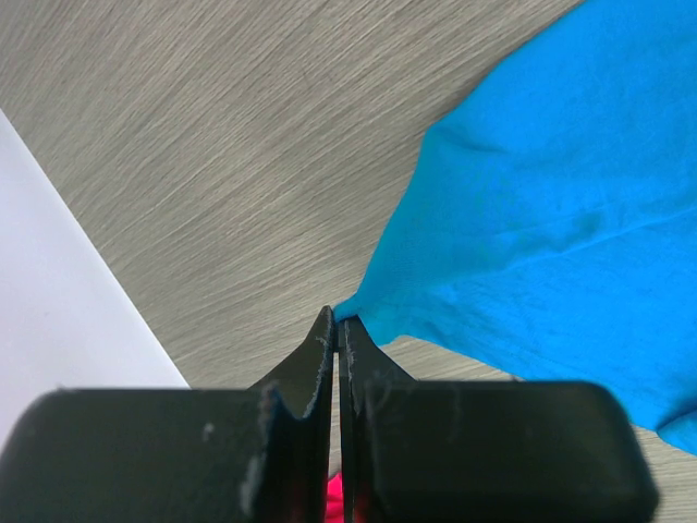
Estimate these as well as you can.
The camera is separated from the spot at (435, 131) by 9 inches.
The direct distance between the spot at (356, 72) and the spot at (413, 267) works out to 5 inches.
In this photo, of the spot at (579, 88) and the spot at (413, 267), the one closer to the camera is the spot at (579, 88).
